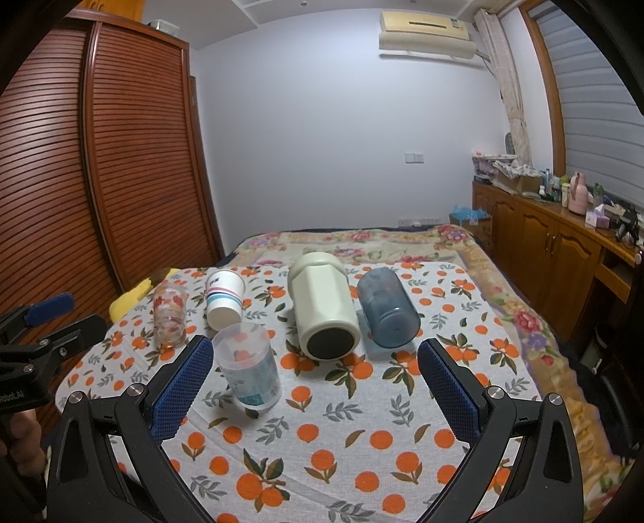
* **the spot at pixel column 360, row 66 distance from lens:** 5.4 ft.
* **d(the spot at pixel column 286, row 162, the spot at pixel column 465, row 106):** 5.9 ft.
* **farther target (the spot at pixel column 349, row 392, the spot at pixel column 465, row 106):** The spot at pixel column 465, row 106.
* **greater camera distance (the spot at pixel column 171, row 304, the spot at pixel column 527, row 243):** The spot at pixel column 527, row 243.
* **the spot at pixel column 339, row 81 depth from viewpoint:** 5.7 ft.
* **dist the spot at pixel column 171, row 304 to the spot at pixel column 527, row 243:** 6.0 ft.
